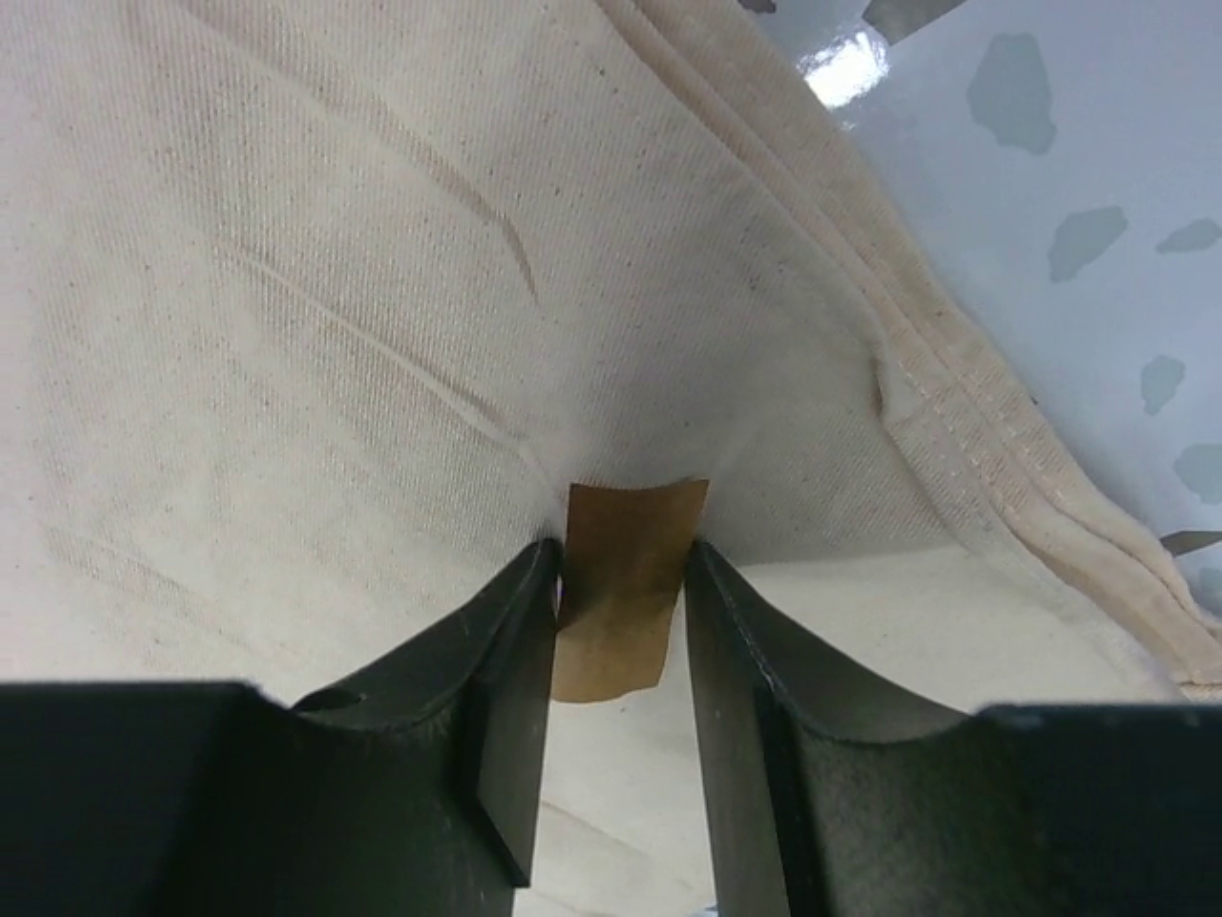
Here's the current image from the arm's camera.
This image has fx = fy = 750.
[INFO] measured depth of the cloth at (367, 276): 11.1 cm
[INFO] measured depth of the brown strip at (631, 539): 13.4 cm
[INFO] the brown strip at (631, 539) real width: 2.2 cm
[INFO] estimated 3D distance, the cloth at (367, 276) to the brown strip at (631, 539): 6.1 cm
